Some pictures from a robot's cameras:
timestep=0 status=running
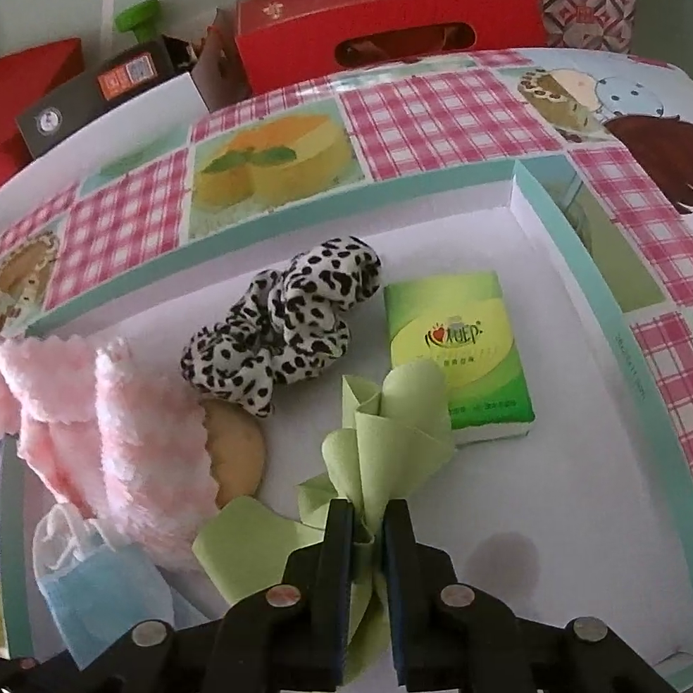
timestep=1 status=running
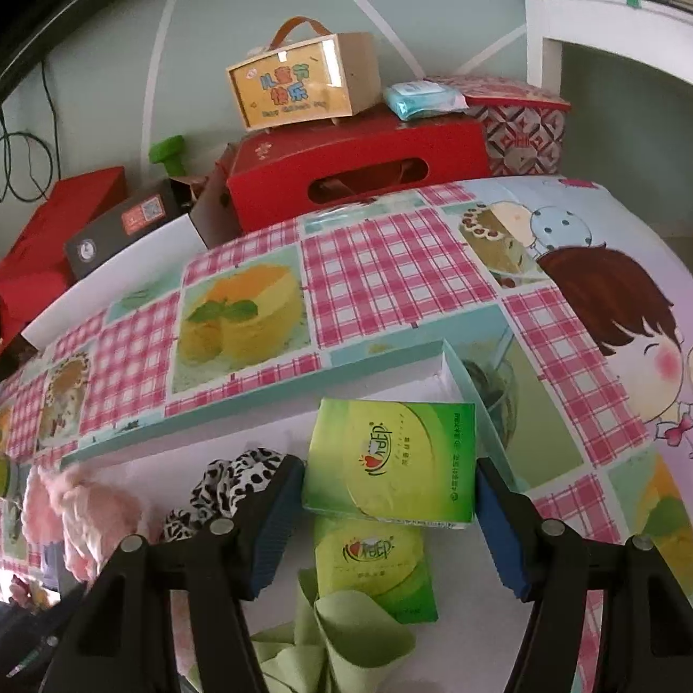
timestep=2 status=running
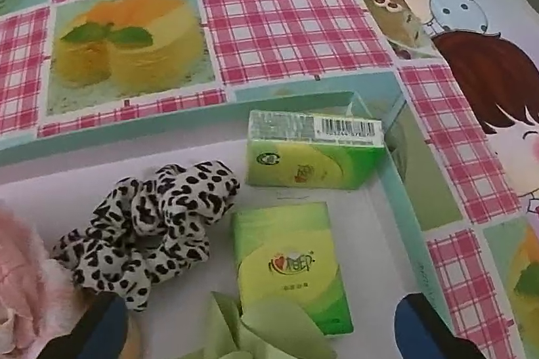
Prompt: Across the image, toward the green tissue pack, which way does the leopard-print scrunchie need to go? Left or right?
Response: right

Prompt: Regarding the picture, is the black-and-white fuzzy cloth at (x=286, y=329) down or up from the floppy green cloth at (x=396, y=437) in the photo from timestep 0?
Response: up

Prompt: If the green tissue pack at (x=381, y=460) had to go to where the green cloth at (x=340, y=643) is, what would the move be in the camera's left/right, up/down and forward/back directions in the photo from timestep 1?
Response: left 1.5 cm; down 6.8 cm; back 2.6 cm

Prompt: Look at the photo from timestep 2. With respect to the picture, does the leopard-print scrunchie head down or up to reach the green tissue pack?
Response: up

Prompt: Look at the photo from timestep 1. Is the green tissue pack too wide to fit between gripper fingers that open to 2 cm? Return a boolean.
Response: true

